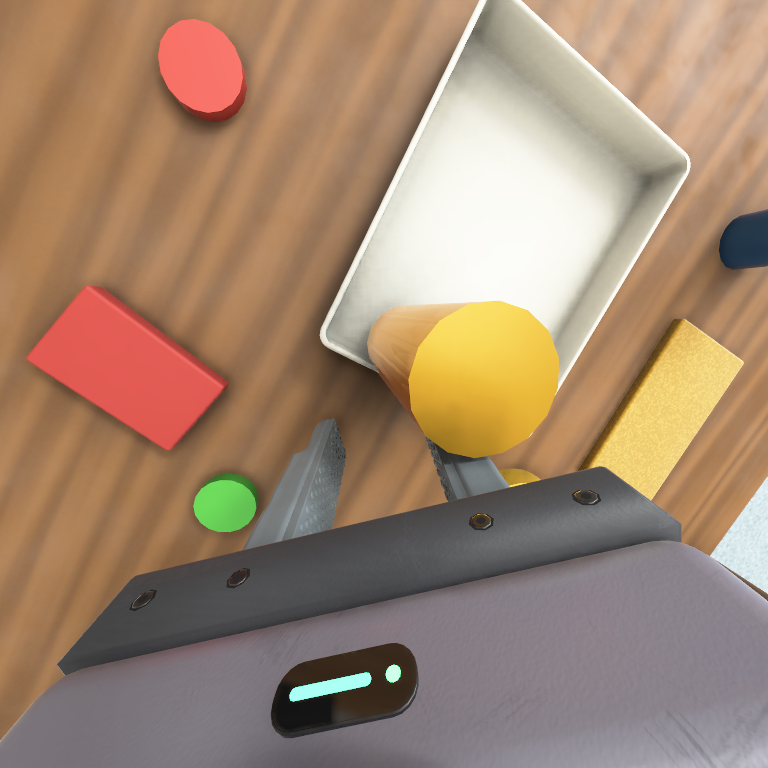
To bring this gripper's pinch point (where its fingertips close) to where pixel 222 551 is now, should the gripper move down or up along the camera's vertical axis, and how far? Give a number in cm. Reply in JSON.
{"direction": "down", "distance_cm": 8.6}

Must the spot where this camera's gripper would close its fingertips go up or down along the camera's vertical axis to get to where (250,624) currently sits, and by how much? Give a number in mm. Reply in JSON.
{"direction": "down", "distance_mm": 17}

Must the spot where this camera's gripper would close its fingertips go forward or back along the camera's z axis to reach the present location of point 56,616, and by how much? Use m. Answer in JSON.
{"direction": "forward", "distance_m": 0.021}

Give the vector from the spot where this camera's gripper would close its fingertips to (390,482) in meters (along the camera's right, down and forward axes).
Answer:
(0.006, 0.043, 0.038)

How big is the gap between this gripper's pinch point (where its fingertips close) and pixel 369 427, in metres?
0.03

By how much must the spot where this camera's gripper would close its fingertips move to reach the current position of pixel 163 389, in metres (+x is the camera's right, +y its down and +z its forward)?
(-0.117, -0.021, -0.010)

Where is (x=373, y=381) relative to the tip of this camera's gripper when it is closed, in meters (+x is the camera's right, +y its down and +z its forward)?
(-0.005, -0.026, 0.020)

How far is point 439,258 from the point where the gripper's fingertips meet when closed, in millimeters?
104

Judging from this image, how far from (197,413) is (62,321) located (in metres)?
0.07

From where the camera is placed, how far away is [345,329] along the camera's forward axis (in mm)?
190

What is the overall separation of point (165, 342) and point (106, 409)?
0.05 metres

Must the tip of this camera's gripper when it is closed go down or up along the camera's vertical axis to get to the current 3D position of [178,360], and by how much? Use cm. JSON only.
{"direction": "up", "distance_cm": 3.7}

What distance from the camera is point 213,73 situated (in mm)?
150

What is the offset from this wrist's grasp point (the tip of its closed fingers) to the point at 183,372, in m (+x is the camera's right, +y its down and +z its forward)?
(-0.106, -0.031, -0.011)

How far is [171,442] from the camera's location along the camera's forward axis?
18.1 centimetres

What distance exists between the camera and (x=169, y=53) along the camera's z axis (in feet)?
0.48

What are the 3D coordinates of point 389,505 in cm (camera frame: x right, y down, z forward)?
(0.4, 8.5, 22.6)

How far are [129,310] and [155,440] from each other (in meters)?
0.07

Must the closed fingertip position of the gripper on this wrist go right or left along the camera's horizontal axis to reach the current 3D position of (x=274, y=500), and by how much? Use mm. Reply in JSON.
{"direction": "left", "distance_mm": 36}

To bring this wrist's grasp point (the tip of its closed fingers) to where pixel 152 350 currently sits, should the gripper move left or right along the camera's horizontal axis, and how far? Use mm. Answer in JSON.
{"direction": "left", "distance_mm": 119}
